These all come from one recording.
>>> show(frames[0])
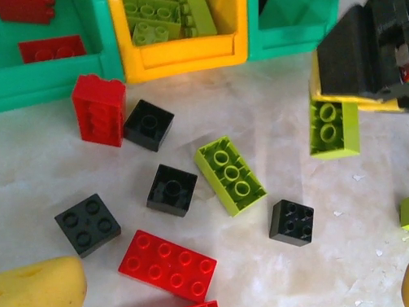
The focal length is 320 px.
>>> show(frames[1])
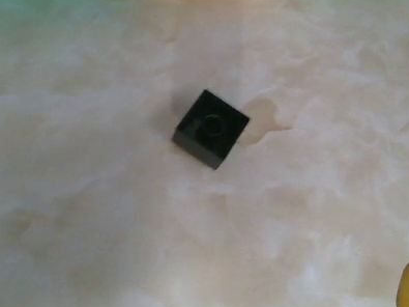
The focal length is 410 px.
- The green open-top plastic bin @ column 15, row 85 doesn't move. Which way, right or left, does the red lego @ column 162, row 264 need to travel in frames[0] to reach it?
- Left
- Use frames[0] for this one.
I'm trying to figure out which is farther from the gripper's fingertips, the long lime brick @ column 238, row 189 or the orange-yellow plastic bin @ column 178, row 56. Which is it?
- The orange-yellow plastic bin
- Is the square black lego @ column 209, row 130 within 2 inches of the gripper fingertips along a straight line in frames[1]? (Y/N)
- N
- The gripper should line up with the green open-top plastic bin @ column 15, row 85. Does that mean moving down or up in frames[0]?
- Up
